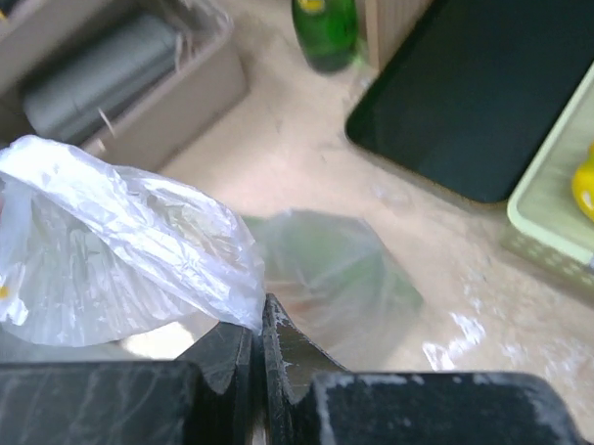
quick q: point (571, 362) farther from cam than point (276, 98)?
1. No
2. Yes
1.
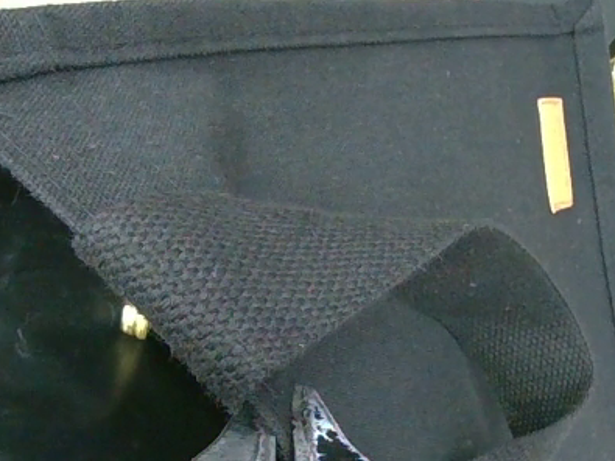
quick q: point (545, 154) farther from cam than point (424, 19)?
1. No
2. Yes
2.
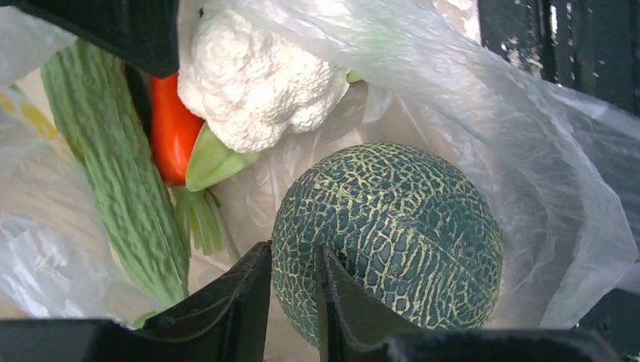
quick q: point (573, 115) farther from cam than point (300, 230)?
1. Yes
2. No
1.
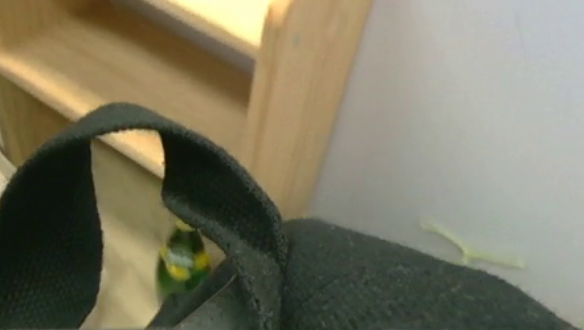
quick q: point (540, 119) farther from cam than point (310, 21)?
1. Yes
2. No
1.
